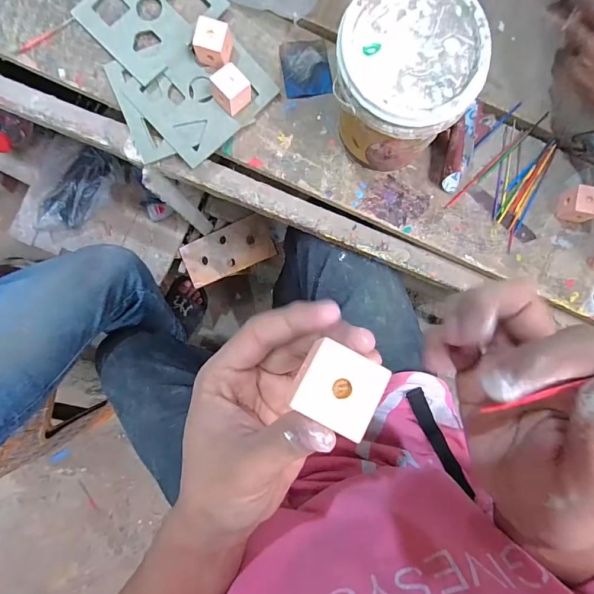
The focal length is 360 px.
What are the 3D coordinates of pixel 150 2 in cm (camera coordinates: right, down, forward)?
(-16.5, -33.5, 43.5)

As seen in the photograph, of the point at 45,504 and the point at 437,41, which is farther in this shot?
the point at 45,504

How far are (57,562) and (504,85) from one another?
1.58 m

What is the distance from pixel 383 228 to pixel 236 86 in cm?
22.4

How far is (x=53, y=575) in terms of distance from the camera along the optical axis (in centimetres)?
109.0

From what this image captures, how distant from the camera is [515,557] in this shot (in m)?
0.21

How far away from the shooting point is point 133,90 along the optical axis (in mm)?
432

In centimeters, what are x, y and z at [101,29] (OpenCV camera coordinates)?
(-22.0, -30.4, 43.6)

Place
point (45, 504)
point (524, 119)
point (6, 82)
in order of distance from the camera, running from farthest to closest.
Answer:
point (45, 504)
point (6, 82)
point (524, 119)

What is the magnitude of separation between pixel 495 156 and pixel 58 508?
1401mm

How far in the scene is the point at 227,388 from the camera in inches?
7.16

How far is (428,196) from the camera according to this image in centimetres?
42.5

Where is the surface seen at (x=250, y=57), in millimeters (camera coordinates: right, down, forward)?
(-52, -277, 432)

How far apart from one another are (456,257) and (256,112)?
29.2 cm

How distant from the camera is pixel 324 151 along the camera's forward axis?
1.416ft

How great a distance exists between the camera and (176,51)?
1.410 ft

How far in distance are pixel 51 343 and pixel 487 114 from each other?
627 millimetres

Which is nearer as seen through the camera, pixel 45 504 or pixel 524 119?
pixel 524 119

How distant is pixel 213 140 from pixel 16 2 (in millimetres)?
273

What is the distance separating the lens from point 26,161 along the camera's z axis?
77.9 cm

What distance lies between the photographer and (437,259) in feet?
1.44

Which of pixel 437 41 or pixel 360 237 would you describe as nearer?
pixel 437 41

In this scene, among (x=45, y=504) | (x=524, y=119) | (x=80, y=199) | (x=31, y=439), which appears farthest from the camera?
(x=45, y=504)
